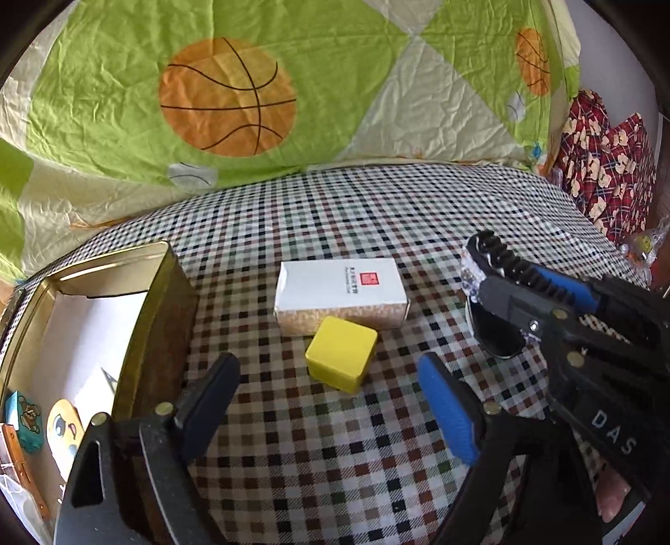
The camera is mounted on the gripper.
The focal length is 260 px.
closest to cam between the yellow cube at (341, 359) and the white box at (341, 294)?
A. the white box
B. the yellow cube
B.
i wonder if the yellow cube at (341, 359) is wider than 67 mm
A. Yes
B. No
B.
